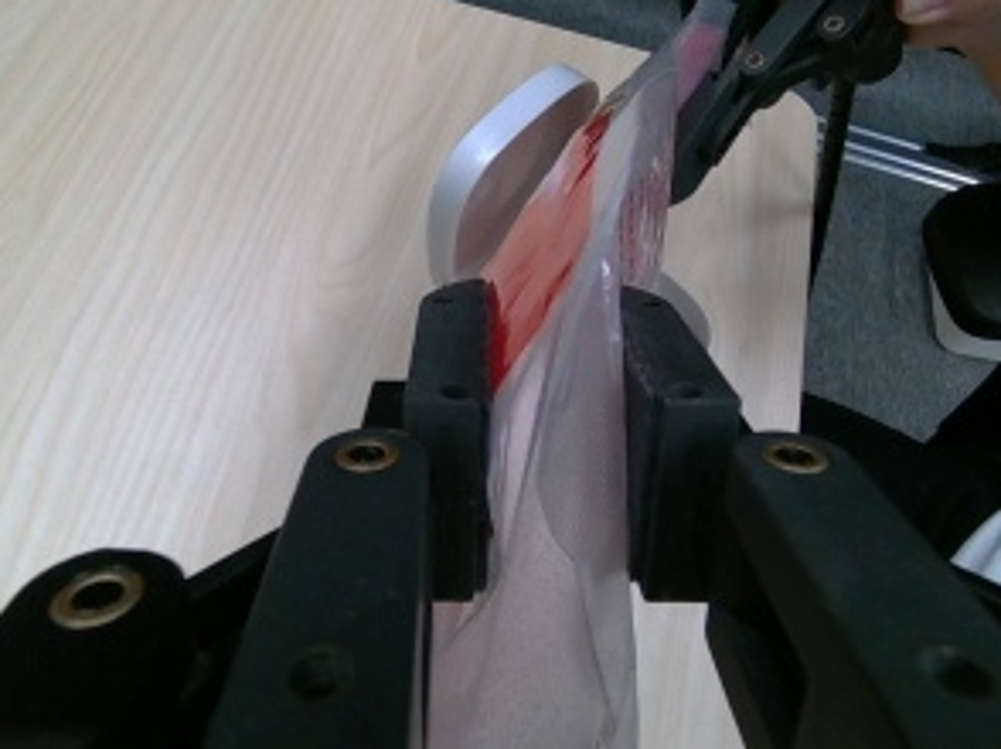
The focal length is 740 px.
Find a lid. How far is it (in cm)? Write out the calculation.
Position in the image: (505, 158)
Edge pixels: (429, 266), (565, 66)
Size in the image = √((565 - 429)² + (266 - 66)²) = 242 px
Real size ≈ 7.4 cm
Distance from the camera = focal length × real size / size in the image = 740 × 7.4 / 242 = 22.6 cm
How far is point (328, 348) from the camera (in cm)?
37.2
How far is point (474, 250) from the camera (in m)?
0.24
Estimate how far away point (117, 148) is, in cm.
40.8
